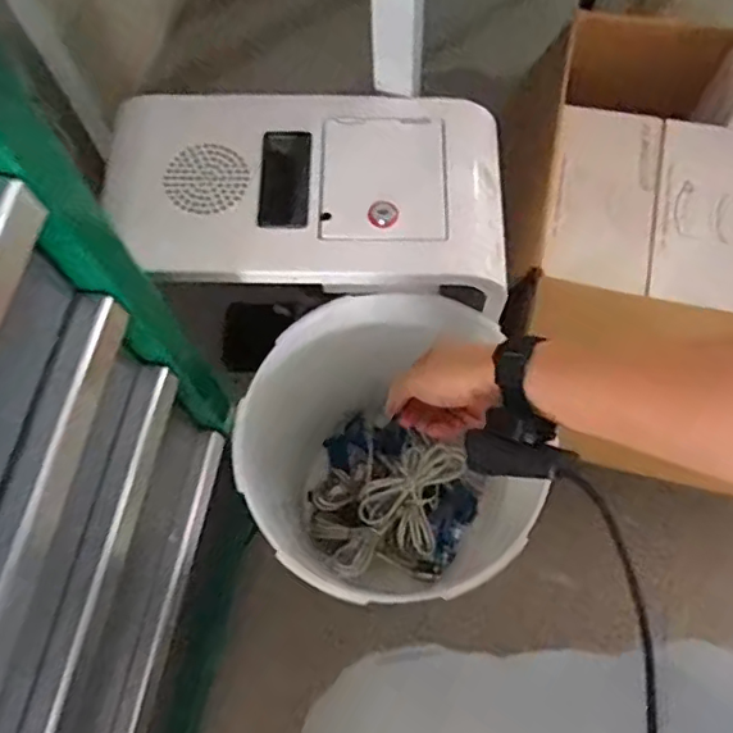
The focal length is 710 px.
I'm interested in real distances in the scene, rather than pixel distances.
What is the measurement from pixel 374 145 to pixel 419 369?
0.26 meters

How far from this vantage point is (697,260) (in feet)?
2.73

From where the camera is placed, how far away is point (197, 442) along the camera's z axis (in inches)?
27.16

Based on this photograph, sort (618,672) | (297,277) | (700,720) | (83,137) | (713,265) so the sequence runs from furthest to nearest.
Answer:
(83,137)
(713,265)
(297,277)
(618,672)
(700,720)

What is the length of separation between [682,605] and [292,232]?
2.297 feet

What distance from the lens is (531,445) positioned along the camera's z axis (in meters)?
0.46

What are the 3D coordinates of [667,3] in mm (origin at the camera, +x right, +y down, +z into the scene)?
(470, -568, 1114)

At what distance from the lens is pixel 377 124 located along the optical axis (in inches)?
27.90

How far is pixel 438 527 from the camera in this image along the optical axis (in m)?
0.90

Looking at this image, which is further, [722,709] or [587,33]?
[587,33]

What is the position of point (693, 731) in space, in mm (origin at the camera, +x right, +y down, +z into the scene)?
(172, 192, 374)

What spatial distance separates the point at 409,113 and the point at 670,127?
1.251 ft

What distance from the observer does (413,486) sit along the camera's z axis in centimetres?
86.6

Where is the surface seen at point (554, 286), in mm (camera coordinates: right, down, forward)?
(206, -88, 783)

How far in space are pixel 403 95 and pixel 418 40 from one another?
5.8cm

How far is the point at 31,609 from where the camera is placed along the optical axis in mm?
442

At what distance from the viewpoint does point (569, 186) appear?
88.4 centimetres

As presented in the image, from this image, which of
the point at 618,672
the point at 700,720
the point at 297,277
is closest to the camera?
the point at 700,720

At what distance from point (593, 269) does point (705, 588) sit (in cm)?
44.6

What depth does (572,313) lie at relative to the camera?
0.76 meters

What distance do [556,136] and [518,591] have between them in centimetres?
58.5

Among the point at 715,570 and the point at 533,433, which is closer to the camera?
the point at 533,433

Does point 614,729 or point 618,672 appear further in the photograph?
point 618,672
